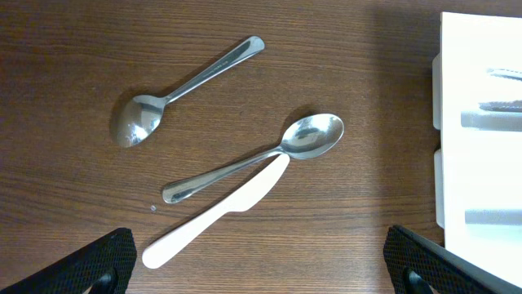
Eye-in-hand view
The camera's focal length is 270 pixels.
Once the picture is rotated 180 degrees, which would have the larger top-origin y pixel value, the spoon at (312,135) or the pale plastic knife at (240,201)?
The spoon
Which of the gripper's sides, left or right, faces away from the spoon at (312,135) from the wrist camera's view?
Left
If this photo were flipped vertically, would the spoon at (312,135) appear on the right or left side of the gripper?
Right
